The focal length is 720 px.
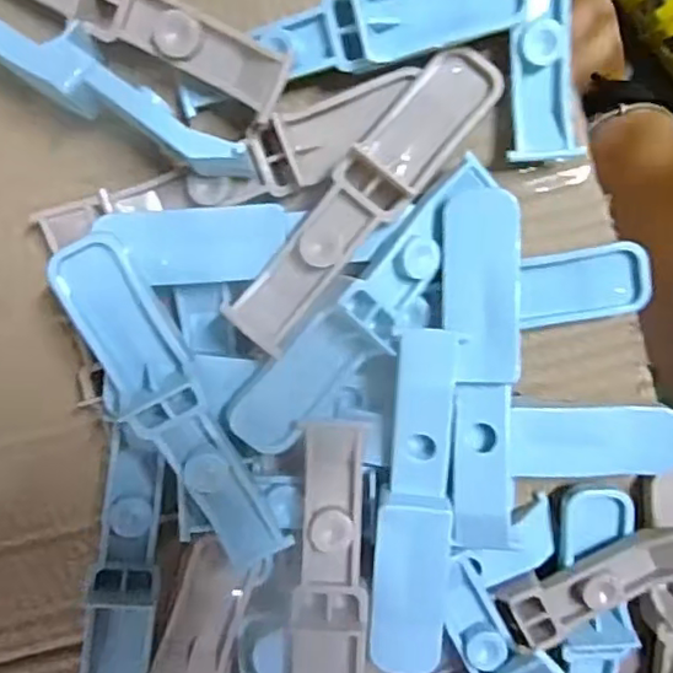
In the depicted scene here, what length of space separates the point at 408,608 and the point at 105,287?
0.12 meters

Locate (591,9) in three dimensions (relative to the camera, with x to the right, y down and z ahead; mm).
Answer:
(150, -193, 409)

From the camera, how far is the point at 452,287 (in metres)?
0.19

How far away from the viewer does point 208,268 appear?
19.9 centimetres

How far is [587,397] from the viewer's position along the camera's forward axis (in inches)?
8.58

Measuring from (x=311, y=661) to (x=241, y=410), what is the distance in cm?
7.7

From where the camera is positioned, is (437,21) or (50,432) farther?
(50,432)

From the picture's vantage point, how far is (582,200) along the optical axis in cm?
20.9

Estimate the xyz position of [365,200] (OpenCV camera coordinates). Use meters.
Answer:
(0.008, -0.036, 0.190)

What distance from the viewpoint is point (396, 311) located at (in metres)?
0.20

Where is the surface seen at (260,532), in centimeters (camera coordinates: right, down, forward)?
(-2.1, 5.5, 20.4)

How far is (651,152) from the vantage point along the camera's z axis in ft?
1.11

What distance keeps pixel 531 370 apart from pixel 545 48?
0.09 metres

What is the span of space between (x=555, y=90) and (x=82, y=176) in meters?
0.14

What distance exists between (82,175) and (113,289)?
0.05m

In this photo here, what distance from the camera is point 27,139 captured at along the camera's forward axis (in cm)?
21.4

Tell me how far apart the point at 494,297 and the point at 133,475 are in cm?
11.9

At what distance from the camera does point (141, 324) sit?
195mm

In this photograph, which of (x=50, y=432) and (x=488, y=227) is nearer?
(x=488, y=227)

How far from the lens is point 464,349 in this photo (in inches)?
7.52

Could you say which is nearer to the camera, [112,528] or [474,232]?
[474,232]
